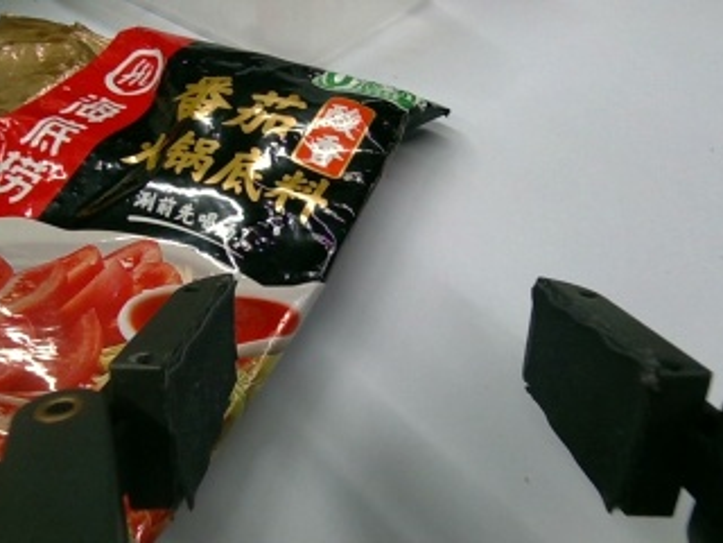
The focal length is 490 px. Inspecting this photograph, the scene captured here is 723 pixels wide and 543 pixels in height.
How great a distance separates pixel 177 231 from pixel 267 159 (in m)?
0.04

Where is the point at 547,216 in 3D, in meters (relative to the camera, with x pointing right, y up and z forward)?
(0.071, 0.021, 0.192)

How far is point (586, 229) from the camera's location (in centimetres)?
18.8

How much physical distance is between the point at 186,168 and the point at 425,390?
0.10 metres

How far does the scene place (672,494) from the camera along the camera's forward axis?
71mm

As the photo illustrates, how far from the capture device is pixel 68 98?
0.18 m

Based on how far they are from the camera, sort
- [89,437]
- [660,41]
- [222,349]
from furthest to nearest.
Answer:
[660,41] > [222,349] > [89,437]

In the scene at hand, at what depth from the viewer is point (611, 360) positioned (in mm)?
74

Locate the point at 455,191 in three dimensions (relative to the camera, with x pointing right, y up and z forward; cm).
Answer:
(3.7, 3.2, 20.0)

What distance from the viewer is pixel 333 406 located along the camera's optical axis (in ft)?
0.47

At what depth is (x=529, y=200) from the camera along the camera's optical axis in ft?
0.65

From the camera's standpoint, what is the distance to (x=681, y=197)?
19.9cm

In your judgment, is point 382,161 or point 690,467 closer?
point 690,467

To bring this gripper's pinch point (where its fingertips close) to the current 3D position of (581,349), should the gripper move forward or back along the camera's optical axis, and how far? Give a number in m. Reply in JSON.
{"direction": "back", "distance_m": 0.032}

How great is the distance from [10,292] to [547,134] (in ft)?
0.70

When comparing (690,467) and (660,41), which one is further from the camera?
(660,41)

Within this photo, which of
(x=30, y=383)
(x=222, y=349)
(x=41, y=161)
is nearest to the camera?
(x=222, y=349)

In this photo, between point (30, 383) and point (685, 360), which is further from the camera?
point (30, 383)

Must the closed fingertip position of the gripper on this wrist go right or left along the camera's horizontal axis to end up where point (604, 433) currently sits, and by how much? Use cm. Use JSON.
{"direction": "right", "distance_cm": 3.4}

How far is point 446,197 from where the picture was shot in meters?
0.20

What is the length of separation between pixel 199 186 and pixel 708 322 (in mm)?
168

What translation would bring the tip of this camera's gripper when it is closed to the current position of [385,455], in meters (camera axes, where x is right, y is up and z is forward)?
(0.004, -0.044, 0.021)

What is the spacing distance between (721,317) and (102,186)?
206 millimetres

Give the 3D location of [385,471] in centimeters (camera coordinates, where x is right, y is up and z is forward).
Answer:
(0.6, -5.3, 13.1)

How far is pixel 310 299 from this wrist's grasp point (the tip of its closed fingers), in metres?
0.03

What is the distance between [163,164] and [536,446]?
141 millimetres

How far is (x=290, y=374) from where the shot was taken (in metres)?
0.15
